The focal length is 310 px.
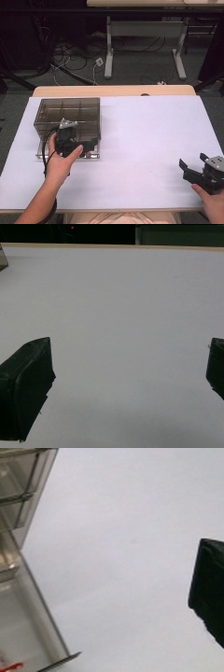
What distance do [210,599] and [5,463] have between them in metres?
0.100

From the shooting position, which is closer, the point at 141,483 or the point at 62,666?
the point at 62,666

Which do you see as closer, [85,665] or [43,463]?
[43,463]

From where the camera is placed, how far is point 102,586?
0.788ft

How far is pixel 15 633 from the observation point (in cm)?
19.2

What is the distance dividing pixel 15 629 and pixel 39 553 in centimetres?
6.3

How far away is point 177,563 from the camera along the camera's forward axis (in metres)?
0.286

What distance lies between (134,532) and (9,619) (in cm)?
13.8

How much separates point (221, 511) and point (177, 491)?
0.051 m

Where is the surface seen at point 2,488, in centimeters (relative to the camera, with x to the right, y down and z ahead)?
(-5.5, -3.6, 14.8)

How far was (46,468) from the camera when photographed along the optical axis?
0.499ft

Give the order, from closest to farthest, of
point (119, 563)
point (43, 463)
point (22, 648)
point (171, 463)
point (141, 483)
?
point (43, 463), point (22, 648), point (119, 563), point (141, 483), point (171, 463)

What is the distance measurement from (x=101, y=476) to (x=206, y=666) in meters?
0.184

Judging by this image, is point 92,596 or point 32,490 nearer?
point 32,490

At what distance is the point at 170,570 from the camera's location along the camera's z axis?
279mm

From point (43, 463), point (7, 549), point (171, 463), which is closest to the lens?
point (43, 463)

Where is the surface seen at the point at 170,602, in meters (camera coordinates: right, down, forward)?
(0.043, 0.033, 0.261)

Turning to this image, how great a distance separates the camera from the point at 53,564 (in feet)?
0.758

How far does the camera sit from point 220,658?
254 millimetres

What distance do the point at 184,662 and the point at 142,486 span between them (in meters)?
0.169

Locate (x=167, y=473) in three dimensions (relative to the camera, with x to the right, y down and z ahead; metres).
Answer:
(0.056, -0.092, 0.351)

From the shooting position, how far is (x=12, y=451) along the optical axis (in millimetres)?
130

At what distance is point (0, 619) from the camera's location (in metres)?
0.193
